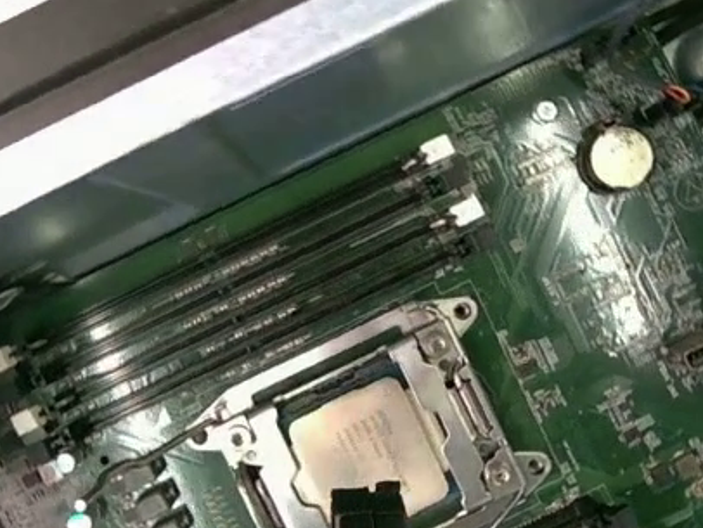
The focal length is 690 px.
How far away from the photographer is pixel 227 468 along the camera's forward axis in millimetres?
222

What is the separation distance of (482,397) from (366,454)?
4.1 cm

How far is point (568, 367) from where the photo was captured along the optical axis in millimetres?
225

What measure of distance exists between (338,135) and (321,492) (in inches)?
4.33

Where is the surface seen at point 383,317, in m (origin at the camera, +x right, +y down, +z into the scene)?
(0.010, 0.017, 0.221)

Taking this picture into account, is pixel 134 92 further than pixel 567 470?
No

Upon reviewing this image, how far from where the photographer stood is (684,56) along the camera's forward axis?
0.788 ft

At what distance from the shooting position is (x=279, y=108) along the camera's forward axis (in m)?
0.129

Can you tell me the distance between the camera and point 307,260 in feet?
0.722

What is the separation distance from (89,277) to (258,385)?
0.065 m

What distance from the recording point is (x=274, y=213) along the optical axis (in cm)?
22.0

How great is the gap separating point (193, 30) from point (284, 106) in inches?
2.35

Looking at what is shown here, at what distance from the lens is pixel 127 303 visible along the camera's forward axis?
219 millimetres

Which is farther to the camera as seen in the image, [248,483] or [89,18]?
[248,483]

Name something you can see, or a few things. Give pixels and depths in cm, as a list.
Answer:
- cpu cover (457,407): 21.8 cm

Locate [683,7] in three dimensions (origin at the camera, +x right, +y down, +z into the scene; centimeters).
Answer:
(11.5, -8.9, 23.9)

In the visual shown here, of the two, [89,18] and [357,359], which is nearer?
[89,18]

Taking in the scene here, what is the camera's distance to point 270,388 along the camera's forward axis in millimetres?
220
